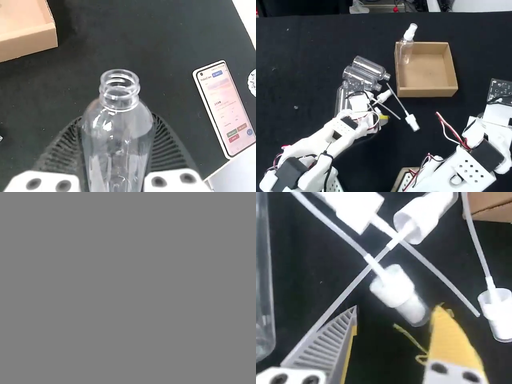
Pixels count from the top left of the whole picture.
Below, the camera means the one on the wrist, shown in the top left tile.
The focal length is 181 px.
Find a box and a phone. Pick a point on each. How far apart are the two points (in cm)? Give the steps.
Box: at (24, 33), depth: about 20.2 cm
Phone: at (223, 105), depth: about 30.8 cm
Gap across the image: about 29.1 cm
Depth gap = 30.8 - 20.2 = 10.6 cm
Total distance = sqrt(gap across the image^2 + depth gap^2) = sqrt(29.1^2 + 10.6^2) = 31.0 cm
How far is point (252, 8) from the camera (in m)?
0.361
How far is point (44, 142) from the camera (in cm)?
23.2
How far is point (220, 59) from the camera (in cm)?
32.4
